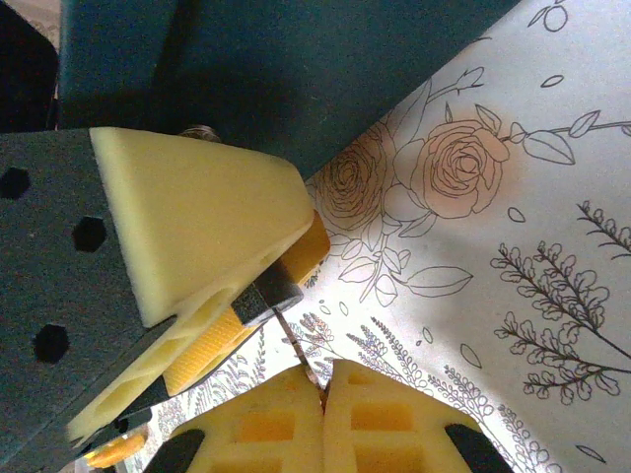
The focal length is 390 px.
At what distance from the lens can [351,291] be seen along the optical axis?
132 millimetres

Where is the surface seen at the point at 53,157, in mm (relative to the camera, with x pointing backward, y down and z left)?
(-63, -13, 44)

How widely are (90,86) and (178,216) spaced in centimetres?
3.5

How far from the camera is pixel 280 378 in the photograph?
0.266 feet

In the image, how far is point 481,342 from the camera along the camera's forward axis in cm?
9.5

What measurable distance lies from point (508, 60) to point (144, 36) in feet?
0.26

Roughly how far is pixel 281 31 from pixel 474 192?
0.06 m

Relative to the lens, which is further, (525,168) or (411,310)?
(411,310)

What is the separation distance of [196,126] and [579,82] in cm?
8.6

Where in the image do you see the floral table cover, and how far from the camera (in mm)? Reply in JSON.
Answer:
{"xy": [552, 197], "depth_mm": 83}

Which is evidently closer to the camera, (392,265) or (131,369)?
(131,369)

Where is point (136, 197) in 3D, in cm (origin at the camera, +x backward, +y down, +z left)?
(-6.1, -0.6, 2.9)

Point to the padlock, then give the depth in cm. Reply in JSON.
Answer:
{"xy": [264, 296], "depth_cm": 8.4}

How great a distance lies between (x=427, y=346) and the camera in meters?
0.11

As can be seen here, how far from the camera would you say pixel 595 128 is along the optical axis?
0.08 metres

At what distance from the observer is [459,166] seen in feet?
0.33

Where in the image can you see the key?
[294, 345]

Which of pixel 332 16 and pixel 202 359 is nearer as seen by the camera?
pixel 332 16

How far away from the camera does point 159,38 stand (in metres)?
0.07

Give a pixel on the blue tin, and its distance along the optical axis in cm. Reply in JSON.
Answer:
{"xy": [296, 69], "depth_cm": 8.8}

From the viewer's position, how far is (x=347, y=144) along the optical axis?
127 millimetres
